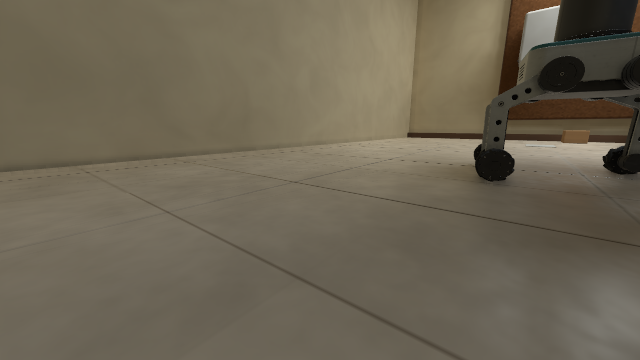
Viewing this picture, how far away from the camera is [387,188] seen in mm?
679

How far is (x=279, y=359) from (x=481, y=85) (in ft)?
13.662

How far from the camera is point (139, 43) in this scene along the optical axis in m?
1.185

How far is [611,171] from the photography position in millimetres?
905

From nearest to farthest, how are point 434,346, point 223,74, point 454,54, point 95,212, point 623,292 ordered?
point 434,346, point 623,292, point 95,212, point 223,74, point 454,54

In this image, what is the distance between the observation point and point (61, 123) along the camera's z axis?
1.019 metres

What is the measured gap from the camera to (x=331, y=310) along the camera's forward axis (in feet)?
0.744

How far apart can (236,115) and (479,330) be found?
166.6cm

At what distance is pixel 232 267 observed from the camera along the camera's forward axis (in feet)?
0.971

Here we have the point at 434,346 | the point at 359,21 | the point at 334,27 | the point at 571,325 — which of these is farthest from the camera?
the point at 359,21

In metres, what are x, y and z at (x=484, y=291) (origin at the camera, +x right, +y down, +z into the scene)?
(0.166, 0.112, 0.253)

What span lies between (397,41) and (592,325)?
3.793m

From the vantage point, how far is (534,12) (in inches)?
102.33

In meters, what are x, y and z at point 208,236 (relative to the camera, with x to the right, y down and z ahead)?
(-0.169, 0.085, 0.380)

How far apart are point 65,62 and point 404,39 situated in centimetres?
365.9

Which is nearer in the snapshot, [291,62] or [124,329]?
[124,329]

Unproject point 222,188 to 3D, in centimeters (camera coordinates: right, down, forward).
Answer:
(-26.3, 2.3, 67.7)

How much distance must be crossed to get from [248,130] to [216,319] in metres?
1.618

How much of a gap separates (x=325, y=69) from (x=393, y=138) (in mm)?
1772

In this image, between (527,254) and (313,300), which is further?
(527,254)

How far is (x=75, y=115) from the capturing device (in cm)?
104.8

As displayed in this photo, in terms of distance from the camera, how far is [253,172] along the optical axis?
917mm

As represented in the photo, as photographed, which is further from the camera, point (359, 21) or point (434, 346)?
point (359, 21)
